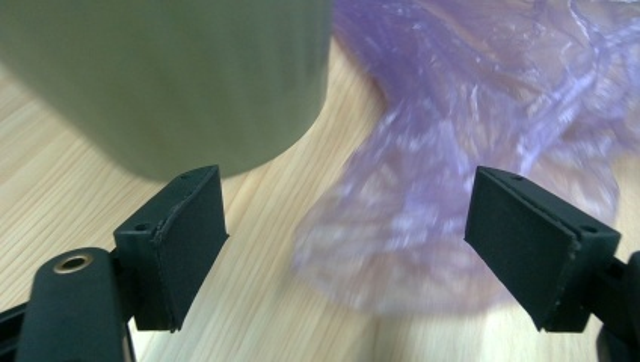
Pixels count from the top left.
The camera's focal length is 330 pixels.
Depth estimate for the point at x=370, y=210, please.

171 millimeters

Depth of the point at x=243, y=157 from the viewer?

180 millimeters

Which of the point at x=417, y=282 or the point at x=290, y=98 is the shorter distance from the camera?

the point at x=417, y=282

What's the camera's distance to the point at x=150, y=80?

127 millimeters

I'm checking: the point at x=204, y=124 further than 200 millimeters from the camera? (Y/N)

N

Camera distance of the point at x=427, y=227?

163 millimeters

